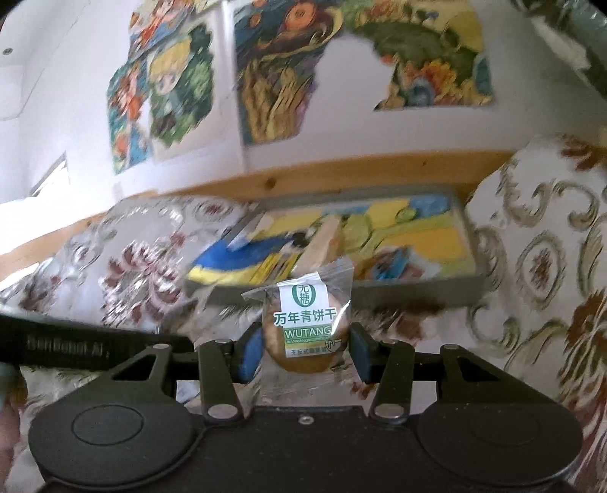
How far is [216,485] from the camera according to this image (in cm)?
3.5

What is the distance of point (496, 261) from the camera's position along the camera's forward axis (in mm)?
243

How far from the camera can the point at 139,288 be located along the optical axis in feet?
1.209

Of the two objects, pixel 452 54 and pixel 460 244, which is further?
pixel 452 54

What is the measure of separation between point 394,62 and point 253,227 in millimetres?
409

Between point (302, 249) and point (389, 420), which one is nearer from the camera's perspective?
point (389, 420)

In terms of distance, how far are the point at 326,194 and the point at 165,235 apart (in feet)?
0.937

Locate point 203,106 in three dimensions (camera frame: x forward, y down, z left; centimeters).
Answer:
(57.3, -36.9, 24.6)

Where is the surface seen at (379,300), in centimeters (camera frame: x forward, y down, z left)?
(25.7, 3.6, -6.7)

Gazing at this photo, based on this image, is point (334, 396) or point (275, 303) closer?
point (275, 303)

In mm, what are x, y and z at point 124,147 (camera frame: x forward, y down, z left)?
(717, -363, 580)

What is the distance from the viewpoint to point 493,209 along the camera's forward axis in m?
0.284

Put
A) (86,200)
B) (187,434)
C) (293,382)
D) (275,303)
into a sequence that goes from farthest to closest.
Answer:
(86,200) > (293,382) > (275,303) > (187,434)

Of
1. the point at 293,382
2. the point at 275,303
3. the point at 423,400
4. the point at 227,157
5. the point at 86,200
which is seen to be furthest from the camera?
the point at 86,200

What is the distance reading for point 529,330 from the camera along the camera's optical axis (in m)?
0.171

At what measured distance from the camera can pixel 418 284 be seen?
23.7cm

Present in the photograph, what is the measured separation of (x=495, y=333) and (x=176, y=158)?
0.755 meters

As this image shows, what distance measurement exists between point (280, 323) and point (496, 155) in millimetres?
432

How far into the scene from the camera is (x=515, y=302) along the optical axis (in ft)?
0.665

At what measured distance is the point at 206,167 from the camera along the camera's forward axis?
63.0 cm

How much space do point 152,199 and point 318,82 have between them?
0.399m

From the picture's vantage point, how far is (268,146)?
1.836 ft

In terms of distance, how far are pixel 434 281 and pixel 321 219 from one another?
0.918ft
